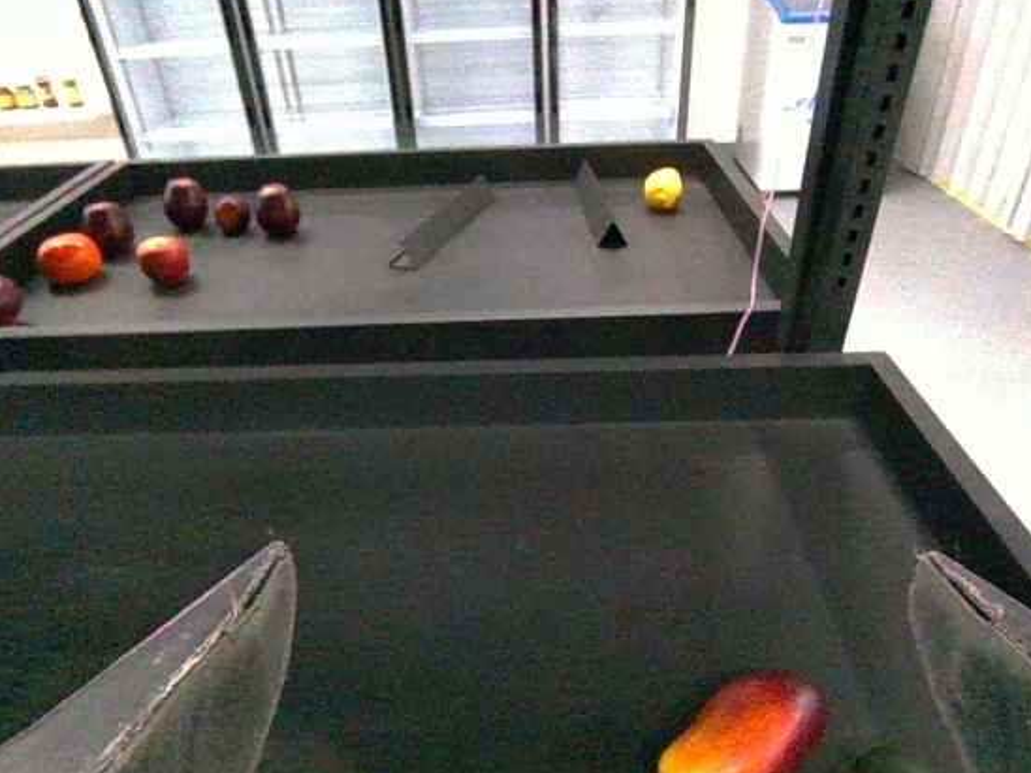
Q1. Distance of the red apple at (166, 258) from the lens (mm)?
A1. 1108 mm

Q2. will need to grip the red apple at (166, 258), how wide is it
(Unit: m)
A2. 0.073 m

